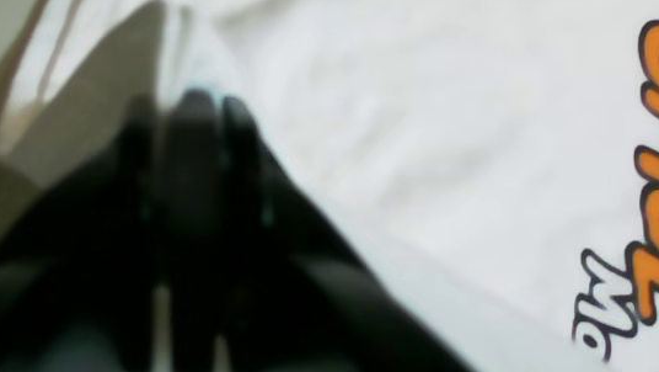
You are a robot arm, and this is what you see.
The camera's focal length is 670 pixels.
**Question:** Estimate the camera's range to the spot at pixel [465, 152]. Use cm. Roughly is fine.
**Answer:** Approx. 28 centimetres.

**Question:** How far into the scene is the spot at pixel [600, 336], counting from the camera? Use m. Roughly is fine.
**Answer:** Approx. 0.31 metres.

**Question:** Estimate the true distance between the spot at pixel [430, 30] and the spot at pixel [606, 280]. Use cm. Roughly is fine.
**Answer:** Approx. 13 centimetres.

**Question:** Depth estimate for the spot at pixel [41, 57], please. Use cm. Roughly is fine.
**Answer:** Approx. 19 centimetres.

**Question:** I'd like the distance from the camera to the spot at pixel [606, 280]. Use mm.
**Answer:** Approx. 316 millimetres.

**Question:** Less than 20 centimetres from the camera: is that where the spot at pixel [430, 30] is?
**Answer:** No.

